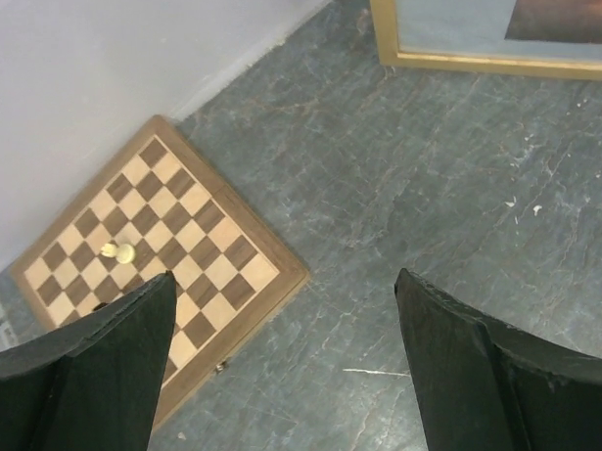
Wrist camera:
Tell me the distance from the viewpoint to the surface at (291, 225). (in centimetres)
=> 48.8 centimetres
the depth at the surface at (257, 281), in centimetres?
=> 45.8 centimetres
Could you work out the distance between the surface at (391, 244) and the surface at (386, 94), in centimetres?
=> 17.5 centimetres
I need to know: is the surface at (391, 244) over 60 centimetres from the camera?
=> no
